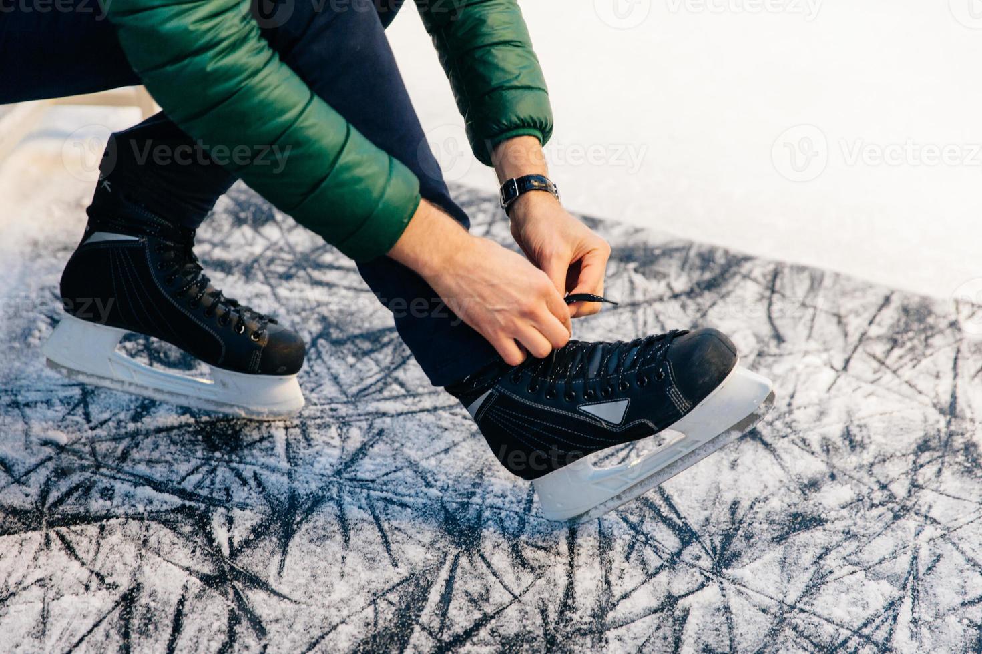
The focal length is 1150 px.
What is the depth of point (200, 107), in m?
0.960
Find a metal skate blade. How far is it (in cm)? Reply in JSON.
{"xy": [170, 396], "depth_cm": 131.8}
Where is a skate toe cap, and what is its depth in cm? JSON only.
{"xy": [701, 362], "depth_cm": 112.5}
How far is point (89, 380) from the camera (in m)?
1.309
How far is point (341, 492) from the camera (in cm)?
123.3
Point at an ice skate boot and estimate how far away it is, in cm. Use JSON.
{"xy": [615, 414], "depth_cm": 114.0}
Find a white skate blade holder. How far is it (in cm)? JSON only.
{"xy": [166, 386], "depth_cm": 131.3}
